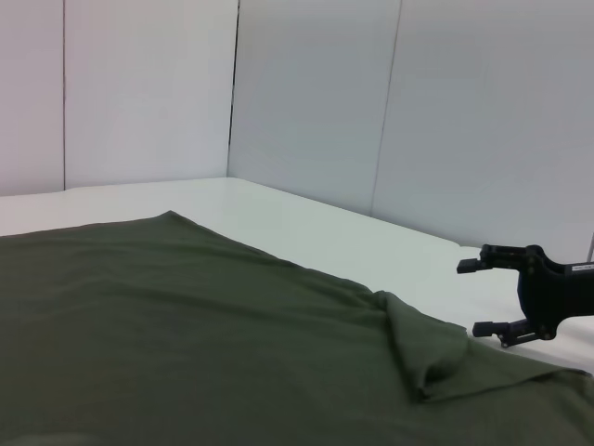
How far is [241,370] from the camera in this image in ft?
1.540

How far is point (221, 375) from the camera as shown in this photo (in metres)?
0.458

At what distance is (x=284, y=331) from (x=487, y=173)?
1.715 feet

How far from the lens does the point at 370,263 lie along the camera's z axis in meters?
0.785

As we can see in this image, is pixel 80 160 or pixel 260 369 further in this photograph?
pixel 80 160

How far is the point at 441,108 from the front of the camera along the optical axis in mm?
946

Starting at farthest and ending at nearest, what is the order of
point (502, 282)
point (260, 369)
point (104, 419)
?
point (502, 282) > point (260, 369) > point (104, 419)

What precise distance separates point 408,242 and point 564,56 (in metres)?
0.350

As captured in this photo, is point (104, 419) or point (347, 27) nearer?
point (104, 419)

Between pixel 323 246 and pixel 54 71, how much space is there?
52.2 centimetres

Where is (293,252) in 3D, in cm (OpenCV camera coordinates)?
(0.4, 3.6, 79.9)

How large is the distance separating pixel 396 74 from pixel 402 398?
674mm

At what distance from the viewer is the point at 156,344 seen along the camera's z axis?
497 mm

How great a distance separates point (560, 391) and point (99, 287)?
0.454m

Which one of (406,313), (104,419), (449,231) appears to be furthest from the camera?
(449,231)

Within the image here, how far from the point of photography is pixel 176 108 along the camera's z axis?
44.00 inches

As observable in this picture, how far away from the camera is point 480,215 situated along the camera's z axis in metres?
0.932

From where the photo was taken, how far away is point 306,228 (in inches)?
36.55

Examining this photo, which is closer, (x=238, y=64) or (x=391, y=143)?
(x=391, y=143)

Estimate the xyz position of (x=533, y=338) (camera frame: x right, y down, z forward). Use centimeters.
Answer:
(23.2, 10.7, 54.6)

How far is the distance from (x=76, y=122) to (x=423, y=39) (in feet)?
1.974

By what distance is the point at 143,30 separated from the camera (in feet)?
3.357

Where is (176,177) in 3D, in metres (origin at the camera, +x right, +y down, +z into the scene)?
(-0.234, -0.103, 1.164)
